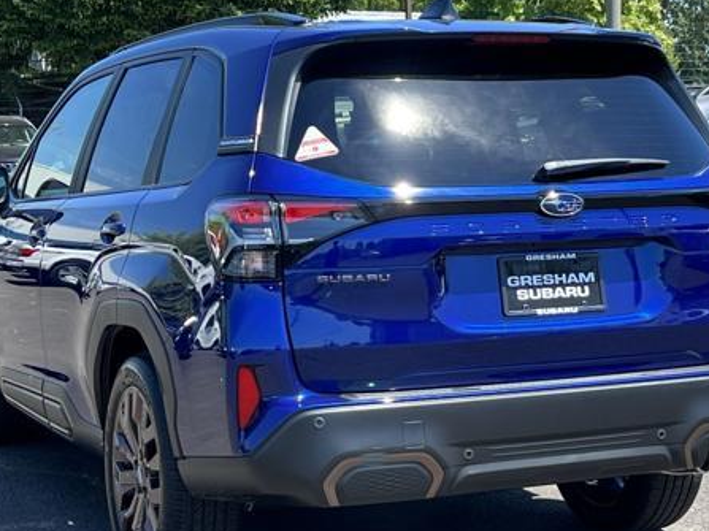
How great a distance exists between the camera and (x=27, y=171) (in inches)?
234

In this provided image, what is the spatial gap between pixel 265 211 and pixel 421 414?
2.33 ft

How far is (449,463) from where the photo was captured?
363 cm

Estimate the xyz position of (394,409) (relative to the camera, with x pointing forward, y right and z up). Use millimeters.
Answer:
(3573, 110, -400)

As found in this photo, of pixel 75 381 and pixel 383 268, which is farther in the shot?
pixel 75 381

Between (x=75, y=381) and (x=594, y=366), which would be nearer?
(x=594, y=366)

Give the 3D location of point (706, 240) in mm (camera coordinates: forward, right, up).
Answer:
(3980, 1086, 78)

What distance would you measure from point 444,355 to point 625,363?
0.60 m

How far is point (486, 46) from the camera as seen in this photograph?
4.00m

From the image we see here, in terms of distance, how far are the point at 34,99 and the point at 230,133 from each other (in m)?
30.5

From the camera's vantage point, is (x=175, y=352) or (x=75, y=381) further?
(x=75, y=381)

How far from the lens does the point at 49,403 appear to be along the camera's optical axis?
5268mm

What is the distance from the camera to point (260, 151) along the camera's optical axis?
3722 millimetres

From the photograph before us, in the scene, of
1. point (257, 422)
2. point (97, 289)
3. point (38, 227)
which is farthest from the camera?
point (38, 227)

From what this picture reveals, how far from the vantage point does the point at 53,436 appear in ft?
22.5

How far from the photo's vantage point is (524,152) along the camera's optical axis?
3893 mm

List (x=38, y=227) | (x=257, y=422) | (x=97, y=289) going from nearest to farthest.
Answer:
(x=257, y=422) → (x=97, y=289) → (x=38, y=227)

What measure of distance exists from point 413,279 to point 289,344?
1.30 feet

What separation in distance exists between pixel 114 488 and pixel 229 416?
1046mm

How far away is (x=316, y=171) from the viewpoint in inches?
144

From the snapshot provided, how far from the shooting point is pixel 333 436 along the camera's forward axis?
353cm

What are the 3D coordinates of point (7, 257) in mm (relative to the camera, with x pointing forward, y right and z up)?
(5742, -1537, 35)

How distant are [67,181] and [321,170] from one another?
6.53 feet
